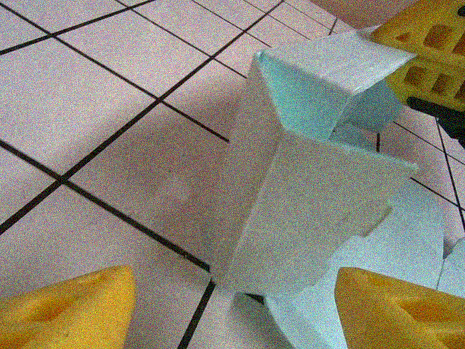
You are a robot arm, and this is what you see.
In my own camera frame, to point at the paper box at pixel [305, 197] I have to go up.
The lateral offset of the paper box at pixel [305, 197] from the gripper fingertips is 23 mm to the right.
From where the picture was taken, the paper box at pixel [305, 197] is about 95 mm away.
